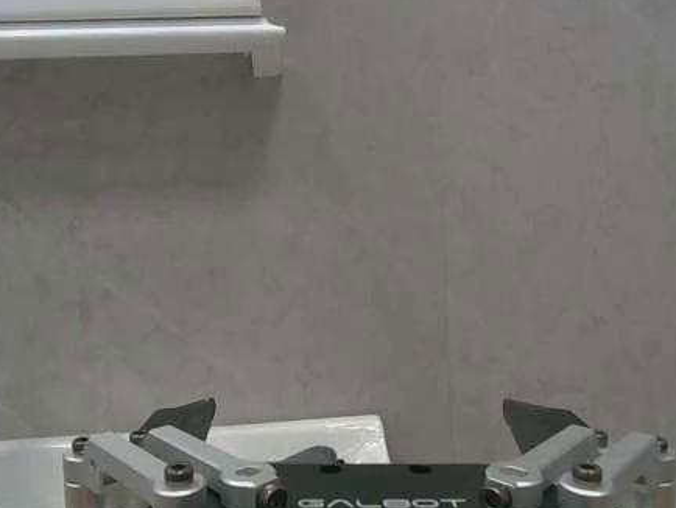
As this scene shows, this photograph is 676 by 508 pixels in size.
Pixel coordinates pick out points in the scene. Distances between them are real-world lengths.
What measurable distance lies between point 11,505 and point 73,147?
366 millimetres

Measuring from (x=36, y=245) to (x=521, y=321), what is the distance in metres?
0.52

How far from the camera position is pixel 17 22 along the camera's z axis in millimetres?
500

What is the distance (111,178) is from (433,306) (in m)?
0.36

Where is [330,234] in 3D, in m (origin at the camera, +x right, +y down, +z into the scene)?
(-0.008, -0.020, 0.641)

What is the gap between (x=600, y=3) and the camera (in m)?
0.65

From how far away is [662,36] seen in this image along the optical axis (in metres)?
0.66

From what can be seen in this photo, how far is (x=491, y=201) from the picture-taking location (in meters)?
0.66

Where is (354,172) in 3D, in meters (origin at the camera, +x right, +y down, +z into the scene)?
(0.017, -0.086, 0.640)

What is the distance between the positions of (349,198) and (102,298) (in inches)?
10.92

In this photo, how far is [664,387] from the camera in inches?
26.89

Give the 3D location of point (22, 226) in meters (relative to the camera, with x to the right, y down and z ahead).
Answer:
(-0.321, -0.028, 0.606)

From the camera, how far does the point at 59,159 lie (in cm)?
60.7

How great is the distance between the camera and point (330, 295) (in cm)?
64.5

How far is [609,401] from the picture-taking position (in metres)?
0.68

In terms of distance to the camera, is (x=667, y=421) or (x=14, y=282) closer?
(x=14, y=282)

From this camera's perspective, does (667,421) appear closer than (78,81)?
No

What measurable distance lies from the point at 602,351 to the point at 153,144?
0.54m

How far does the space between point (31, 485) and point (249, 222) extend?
34.5cm

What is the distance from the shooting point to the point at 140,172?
617 millimetres
